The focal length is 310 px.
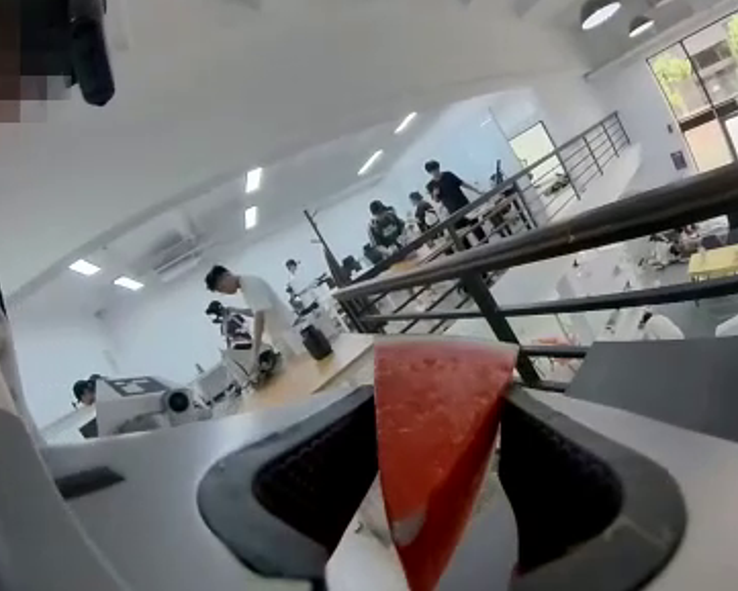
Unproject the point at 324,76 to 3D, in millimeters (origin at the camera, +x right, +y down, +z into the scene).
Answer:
(-470, -1839, 2288)

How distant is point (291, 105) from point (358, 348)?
1.918 meters

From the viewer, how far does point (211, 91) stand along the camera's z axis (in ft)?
6.405

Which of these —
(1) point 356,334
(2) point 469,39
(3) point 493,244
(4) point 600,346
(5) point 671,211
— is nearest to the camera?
(5) point 671,211

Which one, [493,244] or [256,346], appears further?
[256,346]

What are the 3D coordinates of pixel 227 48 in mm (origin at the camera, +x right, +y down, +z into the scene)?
(-1243, -1882, 1977)

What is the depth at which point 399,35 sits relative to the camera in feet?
8.473

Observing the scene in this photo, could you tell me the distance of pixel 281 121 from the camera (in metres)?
2.167

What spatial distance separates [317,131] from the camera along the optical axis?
228.4cm

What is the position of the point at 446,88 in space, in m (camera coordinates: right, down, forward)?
(0.766, -2.237, 2.805)

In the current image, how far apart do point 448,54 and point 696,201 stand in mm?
3660

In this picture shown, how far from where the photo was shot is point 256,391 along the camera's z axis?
7.036ft

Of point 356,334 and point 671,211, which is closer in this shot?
point 671,211

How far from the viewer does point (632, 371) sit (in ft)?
1.465

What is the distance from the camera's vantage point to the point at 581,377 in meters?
0.535

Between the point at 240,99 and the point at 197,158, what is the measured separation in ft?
1.869

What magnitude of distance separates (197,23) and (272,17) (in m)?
0.662

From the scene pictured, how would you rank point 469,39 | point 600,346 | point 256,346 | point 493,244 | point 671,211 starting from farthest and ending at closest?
point 469,39, point 256,346, point 493,244, point 600,346, point 671,211

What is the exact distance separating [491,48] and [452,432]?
187.32 inches

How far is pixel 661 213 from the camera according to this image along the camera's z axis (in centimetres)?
38.4

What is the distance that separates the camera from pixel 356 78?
240.4 centimetres

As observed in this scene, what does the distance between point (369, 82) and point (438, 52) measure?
114.9cm

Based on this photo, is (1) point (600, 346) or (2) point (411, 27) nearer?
(1) point (600, 346)
